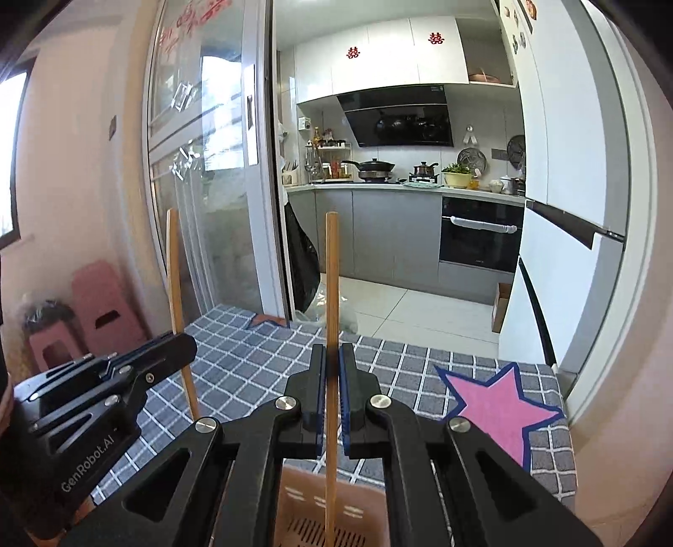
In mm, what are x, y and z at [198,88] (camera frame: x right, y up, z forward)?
(-341, 518, 460)

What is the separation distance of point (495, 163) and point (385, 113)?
3.288 feet

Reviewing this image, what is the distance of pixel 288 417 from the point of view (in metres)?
0.076

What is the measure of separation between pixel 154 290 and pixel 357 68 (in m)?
2.097

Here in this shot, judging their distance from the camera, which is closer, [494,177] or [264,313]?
[264,313]

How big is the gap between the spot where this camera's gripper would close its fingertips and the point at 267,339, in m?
0.390

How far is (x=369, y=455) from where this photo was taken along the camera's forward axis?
0.070 m

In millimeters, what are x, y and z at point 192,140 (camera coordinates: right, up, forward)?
(-363, 392, 537)

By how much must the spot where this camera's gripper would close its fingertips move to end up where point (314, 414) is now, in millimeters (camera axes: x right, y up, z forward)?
(-6, -4, -53)

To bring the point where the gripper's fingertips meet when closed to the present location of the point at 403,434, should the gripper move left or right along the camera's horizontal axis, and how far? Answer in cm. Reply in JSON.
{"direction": "right", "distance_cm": 2.1}

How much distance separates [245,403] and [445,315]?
1.504m

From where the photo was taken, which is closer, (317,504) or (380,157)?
(317,504)

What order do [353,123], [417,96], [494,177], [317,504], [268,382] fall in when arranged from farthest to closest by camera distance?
[353,123] > [494,177] > [417,96] > [268,382] > [317,504]

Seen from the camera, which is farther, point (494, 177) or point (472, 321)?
point (494, 177)

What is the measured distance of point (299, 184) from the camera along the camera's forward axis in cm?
214.5

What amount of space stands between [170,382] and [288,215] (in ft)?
2.175

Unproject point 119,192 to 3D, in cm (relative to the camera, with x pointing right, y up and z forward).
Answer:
(-91.1, 41.3, 78.9)

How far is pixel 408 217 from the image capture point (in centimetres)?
170.8

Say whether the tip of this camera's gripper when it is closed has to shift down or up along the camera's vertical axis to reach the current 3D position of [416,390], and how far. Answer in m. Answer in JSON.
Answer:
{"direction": "down", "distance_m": 0.115}

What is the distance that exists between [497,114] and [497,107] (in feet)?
0.201

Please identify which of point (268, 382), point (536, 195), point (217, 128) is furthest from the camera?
point (536, 195)

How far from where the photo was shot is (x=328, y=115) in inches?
83.41

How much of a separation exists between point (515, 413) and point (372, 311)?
1.423 m

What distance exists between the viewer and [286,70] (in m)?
1.815

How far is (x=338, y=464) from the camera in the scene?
0.815ft

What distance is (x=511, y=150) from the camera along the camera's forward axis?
1469 mm

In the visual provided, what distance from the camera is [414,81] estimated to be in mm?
1360
